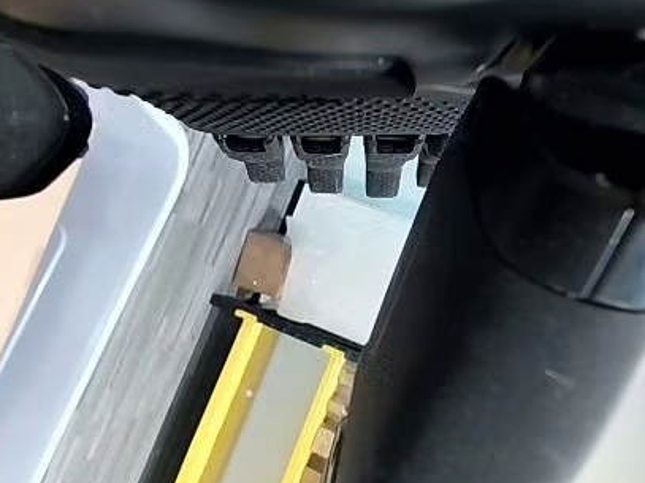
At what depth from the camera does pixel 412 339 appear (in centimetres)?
7.0

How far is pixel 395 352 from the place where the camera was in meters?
0.073

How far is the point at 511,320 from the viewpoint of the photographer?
6.0 centimetres

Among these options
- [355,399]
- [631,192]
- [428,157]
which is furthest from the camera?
[428,157]

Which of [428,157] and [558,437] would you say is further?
[428,157]

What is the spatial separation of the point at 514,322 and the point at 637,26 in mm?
37

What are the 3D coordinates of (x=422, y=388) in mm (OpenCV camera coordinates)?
(15, 22, 69)

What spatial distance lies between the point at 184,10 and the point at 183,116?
1.49 inches

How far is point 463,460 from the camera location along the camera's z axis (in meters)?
0.071

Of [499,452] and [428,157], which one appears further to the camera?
[428,157]

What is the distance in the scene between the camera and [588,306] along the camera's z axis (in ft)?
0.184

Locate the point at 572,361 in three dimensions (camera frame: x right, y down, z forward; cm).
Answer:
(3.2, 1.6, 5.9)

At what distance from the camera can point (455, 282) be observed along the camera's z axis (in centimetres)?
6.3

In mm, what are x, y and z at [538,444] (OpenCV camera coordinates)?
(31, 29, 66)

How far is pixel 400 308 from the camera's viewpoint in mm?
73

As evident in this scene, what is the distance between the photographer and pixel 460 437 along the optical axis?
69 millimetres

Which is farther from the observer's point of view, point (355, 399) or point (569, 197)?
point (355, 399)

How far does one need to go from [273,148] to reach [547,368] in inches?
3.70

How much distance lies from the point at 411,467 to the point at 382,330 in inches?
0.84

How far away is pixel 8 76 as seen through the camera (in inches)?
15.11

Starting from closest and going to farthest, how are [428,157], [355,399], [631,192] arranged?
[631,192] < [355,399] < [428,157]

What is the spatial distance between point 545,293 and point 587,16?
32 mm

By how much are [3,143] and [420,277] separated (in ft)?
1.400
